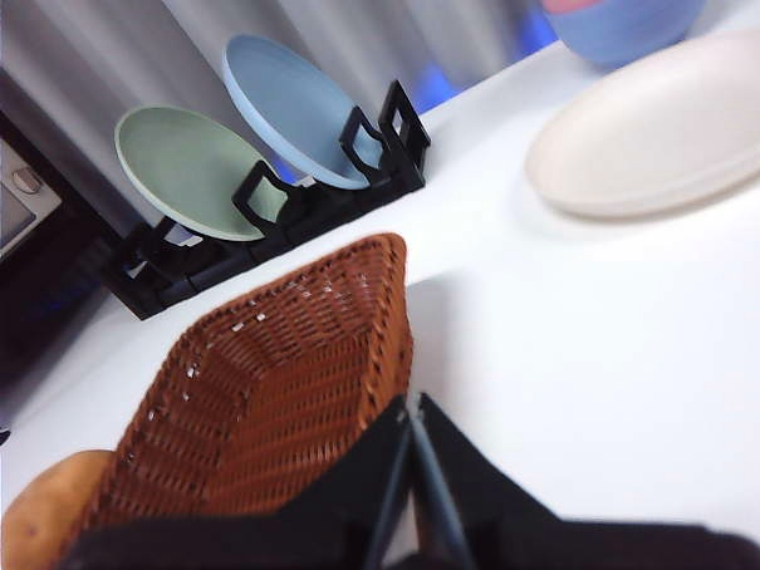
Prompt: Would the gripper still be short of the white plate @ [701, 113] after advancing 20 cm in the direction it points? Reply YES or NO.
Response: YES

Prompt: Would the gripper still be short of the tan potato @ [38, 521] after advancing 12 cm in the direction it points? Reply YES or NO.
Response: YES

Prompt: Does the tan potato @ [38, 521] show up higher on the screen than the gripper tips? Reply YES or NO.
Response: NO

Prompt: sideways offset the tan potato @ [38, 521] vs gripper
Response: 23.1 cm left

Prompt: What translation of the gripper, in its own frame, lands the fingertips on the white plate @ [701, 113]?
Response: 20.5 cm right / 4.9 cm up / 31.9 cm forward

